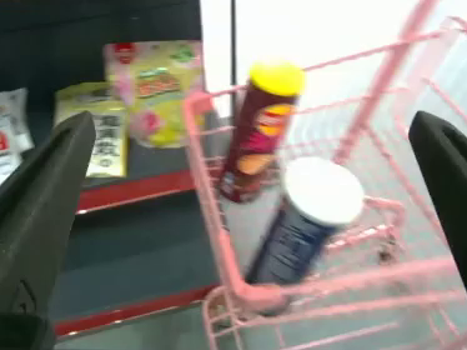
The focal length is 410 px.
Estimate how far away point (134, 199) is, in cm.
75.7
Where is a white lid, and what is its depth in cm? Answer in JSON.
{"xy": [324, 189], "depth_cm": 32.0}
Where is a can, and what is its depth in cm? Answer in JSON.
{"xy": [276, 83], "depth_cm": 45.1}
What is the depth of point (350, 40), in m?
2.042
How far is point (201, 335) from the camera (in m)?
1.034
